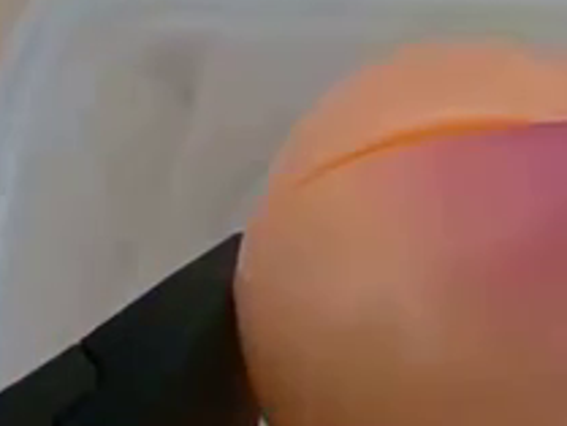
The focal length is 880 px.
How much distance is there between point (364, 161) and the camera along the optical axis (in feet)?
0.254

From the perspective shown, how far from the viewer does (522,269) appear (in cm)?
7.2

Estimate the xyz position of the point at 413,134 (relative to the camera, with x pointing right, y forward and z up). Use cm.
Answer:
(1.2, 7.7, 0.7)

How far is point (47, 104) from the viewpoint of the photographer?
15.0cm

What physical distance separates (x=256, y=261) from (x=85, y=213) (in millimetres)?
141

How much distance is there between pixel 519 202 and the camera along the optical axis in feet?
0.239

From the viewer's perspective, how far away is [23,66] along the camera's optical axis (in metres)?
0.147

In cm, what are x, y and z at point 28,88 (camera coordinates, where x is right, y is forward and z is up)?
(-4.1, 14.7, 2.0)

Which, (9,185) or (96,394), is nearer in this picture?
(96,394)

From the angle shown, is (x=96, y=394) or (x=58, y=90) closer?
(x=96, y=394)

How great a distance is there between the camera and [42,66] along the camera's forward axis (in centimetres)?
14.8

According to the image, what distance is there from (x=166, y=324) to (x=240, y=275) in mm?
12

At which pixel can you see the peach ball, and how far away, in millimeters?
(514, 318), 72 millimeters

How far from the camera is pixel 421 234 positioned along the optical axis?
0.242ft

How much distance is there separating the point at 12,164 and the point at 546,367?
10.1cm

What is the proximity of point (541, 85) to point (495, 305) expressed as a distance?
0.068 ft

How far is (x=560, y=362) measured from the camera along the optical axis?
72 millimetres

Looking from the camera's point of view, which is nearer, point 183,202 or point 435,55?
point 435,55
